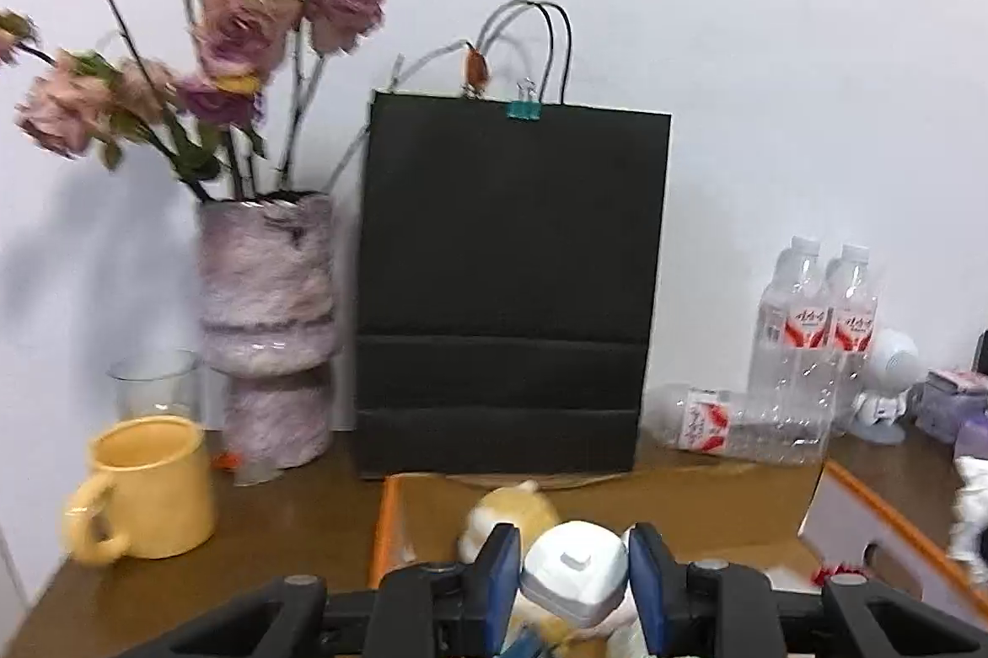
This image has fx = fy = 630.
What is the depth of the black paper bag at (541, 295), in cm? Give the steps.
Actual span ≈ 24.8 cm
Endpoints: (356, 282), (652, 303)
Span in the image = √((652 - 356)² + (303 - 282)²) = 297 px
Depth = focal length · actual span / span in the image = 630 · 24.8 / 297 = 52.6 cm
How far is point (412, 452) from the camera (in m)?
0.53
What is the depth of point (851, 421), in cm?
72.6
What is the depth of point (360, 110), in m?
0.53
